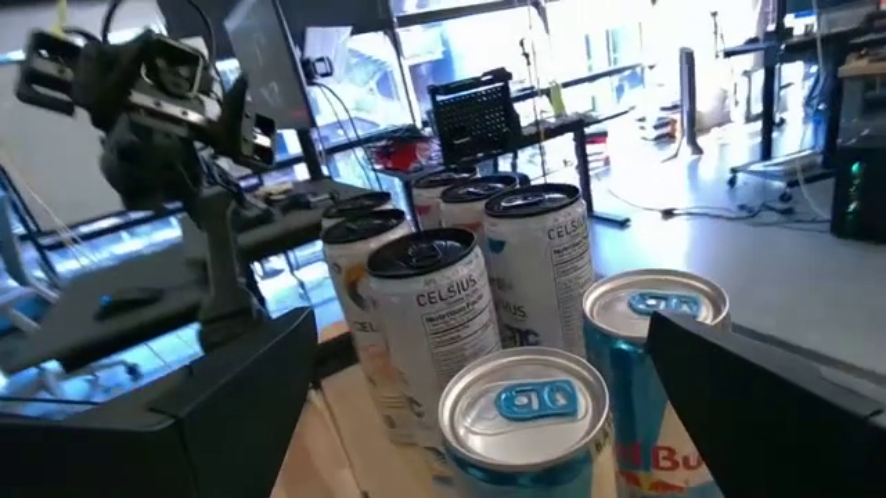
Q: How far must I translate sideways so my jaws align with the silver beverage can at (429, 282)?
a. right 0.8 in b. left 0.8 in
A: b
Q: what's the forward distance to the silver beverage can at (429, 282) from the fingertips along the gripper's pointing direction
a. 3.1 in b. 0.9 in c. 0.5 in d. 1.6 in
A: a
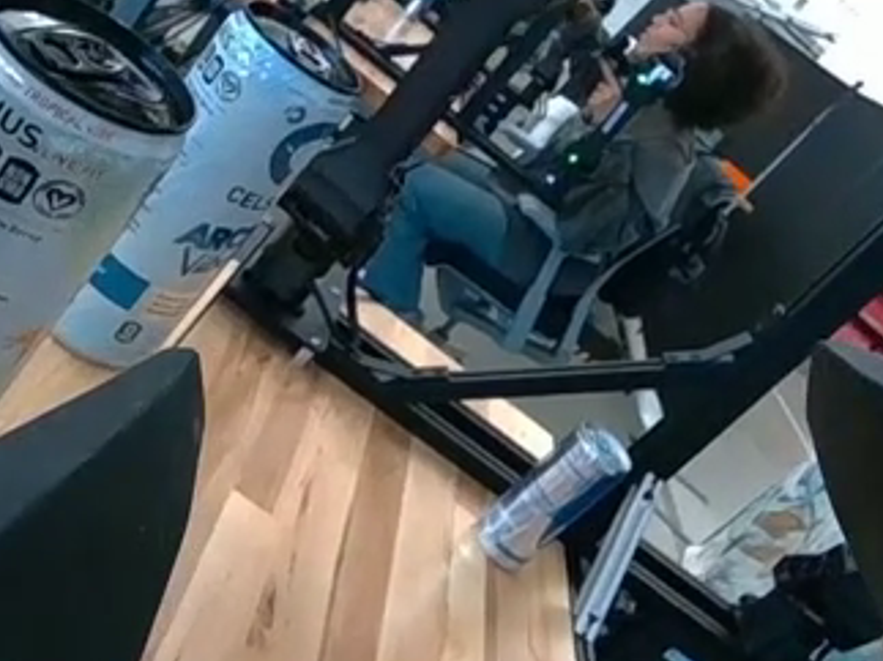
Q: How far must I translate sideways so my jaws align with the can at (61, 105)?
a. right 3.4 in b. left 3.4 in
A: b
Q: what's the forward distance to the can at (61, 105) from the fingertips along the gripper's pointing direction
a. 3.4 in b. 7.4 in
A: a
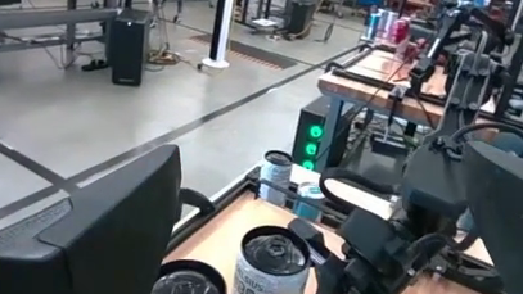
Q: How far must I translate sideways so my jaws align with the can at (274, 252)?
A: left 0.6 in
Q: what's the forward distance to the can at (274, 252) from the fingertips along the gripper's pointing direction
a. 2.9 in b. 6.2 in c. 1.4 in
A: b
